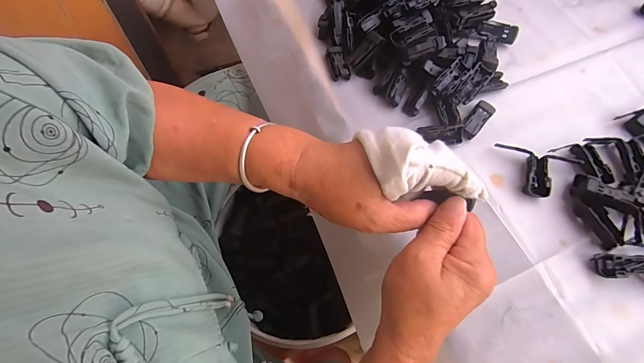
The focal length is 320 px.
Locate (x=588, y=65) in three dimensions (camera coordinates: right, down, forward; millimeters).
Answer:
(320, -139, 386)

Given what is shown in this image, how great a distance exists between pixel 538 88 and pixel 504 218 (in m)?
0.174

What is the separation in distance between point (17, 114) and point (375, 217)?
209 millimetres

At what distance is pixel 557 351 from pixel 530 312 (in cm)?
3.3

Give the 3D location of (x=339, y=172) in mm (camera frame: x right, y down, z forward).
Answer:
(12, -6, 219)

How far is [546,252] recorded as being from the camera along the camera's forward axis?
0.299 meters

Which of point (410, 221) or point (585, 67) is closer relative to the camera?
point (410, 221)

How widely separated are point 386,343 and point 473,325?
0.098 metres

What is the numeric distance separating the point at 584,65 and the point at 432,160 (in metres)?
0.322

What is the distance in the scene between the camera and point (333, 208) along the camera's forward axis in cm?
22.3

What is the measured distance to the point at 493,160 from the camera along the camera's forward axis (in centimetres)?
33.9

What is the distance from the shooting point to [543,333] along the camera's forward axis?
0.271 meters

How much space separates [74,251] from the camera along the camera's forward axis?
171 mm

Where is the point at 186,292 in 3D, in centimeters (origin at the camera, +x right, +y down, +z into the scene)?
(-10.0, 8.2, 23.8)

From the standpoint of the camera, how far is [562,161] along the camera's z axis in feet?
1.096

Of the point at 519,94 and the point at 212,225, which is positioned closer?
the point at 519,94

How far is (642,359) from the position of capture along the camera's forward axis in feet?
0.860

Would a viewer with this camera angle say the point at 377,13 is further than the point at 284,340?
No

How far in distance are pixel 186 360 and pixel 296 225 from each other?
0.283 m

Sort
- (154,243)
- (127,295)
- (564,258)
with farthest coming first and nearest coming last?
(564,258) > (154,243) > (127,295)

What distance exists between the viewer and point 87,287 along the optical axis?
6.99 inches

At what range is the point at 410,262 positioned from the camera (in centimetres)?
21.6

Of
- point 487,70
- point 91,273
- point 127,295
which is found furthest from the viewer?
point 487,70
